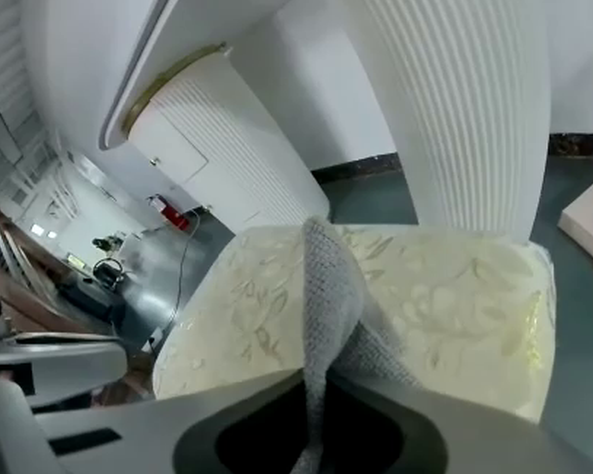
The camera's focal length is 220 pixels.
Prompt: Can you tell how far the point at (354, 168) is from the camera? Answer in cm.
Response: 97.5 cm

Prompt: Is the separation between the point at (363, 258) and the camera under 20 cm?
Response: Yes

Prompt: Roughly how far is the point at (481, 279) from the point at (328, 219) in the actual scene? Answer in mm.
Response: 813 mm

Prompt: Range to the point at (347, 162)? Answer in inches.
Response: 38.1 in

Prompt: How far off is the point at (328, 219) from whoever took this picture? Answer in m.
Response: 0.894 m

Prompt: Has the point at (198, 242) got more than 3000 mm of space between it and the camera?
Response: No

